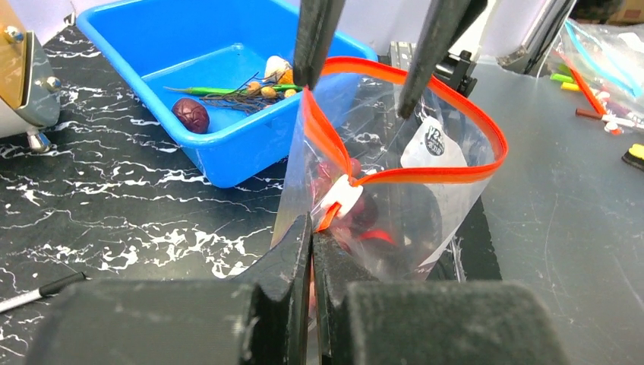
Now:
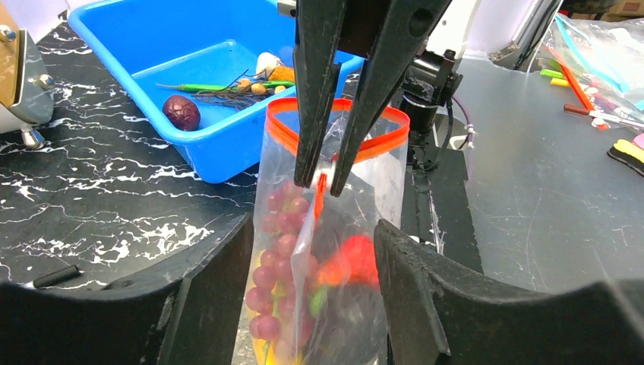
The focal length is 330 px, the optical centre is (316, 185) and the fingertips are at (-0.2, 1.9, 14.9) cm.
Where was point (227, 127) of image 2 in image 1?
[240, 130]
